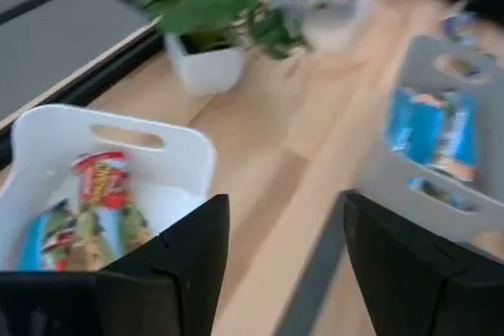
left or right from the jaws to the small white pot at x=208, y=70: Left.
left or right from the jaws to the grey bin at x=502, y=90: Right.
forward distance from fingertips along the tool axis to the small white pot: 9.9 in.
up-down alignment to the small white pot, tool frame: Up 0.6 in.
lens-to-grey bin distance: 14.6 in.
